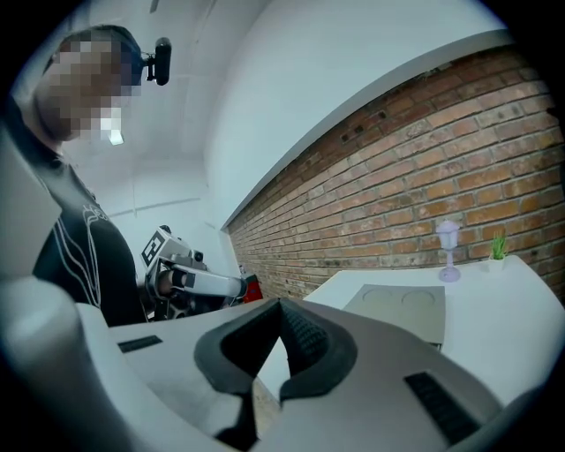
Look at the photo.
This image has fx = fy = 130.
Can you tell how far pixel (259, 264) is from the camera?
Approximately 1470 mm
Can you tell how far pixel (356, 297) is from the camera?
Approximately 326 mm
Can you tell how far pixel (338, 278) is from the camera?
Approximately 582 mm
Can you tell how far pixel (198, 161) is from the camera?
Approximately 2230 mm
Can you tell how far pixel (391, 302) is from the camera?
Approximately 241 mm
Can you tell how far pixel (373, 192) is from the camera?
Approximately 471 mm
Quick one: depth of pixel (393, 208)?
Approximately 423 mm
